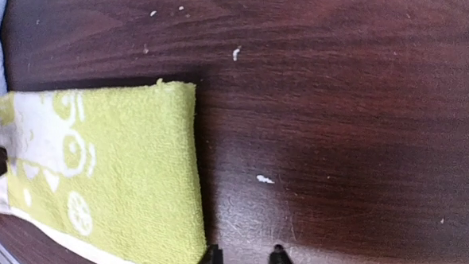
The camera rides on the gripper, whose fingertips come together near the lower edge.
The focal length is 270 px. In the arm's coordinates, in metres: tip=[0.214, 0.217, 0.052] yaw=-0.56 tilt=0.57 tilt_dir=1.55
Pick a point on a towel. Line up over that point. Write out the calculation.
Towel: at (102, 175)
Spot straight below the gripper: (271, 220)
Gap right in the picture ~ -0.107 m
Gap up in the picture ~ 0.019 m
Picture right, in the arm's axes = (cos(yaw), sin(yaw)) = (cos(-0.56), sin(-0.56)) = (0.847, -0.531)
Picture up, in the arm's axes = (-sin(yaw), cos(yaw)) = (0.531, 0.847)
Move = gap right * picture right + gap up * picture up = -0.107 * (0.847, -0.531) + 0.019 * (0.531, 0.847) = (-0.081, 0.073) m
Target = tip + move = (0.214, 0.217) + (-0.081, 0.073) = (0.133, 0.290) m
Length of the move = sqrt((-0.081)**2 + 0.073**2) = 0.109 m
Lined up to begin with (within 0.02 m)? 0.109 >= 0.02, so no
